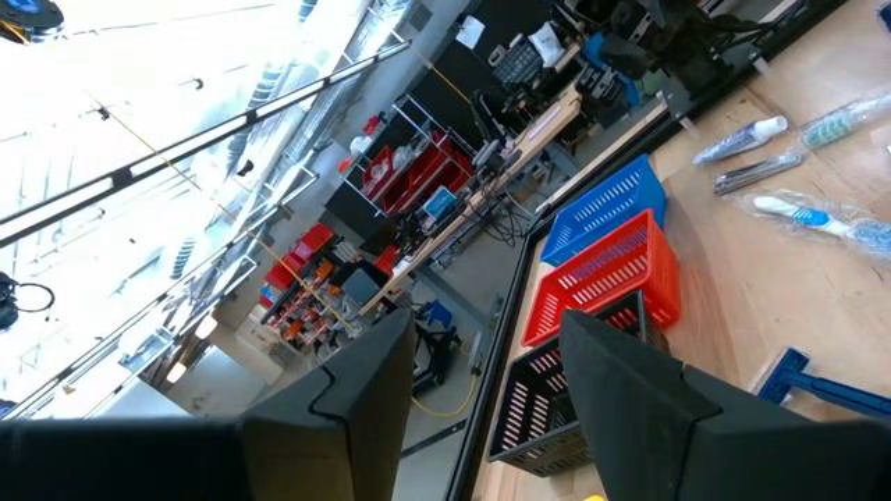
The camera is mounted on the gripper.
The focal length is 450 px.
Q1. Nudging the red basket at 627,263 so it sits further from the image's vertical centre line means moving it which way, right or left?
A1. right

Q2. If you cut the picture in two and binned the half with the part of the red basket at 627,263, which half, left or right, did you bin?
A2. right

